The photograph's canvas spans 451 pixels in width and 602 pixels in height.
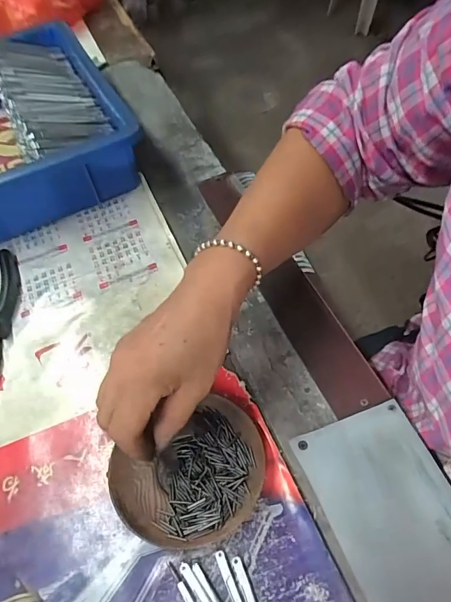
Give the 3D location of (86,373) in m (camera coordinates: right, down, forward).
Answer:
(-0.128, 0.070, 0.379)

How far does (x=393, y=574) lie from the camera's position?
10.34 inches

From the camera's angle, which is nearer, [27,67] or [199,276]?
[199,276]

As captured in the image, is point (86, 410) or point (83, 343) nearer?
point (86, 410)

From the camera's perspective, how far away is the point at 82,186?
0.473 m

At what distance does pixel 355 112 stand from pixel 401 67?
0.045 m

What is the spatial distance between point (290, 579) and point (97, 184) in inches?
16.84

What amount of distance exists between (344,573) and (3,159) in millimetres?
585

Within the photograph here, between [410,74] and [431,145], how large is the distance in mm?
45

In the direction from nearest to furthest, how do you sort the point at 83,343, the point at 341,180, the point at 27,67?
1. the point at 341,180
2. the point at 83,343
3. the point at 27,67

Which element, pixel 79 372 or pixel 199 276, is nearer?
pixel 199 276

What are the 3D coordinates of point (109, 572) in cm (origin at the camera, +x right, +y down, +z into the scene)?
(-8.5, 19.9, 27.9)

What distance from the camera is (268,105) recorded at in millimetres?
1686

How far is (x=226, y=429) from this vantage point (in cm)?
32.6

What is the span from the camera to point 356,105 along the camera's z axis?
0.335 m

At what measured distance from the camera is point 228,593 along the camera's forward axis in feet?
0.873

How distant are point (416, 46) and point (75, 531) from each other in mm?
409

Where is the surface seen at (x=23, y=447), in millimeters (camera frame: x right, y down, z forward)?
(-171, 126, 339)

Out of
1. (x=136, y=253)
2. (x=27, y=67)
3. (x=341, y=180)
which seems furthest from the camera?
(x=27, y=67)

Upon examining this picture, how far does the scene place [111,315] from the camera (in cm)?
41.3

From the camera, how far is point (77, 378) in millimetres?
375

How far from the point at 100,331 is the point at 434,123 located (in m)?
0.316

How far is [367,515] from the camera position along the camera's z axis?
286 millimetres
